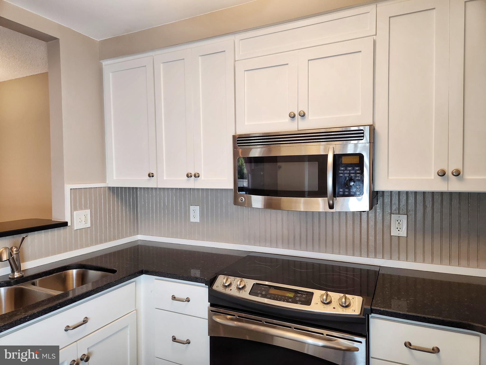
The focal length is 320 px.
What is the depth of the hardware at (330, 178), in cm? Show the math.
Edges: (330, 146), (331, 209)
True size ≈ 30.4 cm
Size in pixels = √((331 - 330)² + (209 - 146)²) = 63 px
Distance from the camera = focal length × true size / size in pixels = 320 × 30.4 / 63 = 154.4 cm
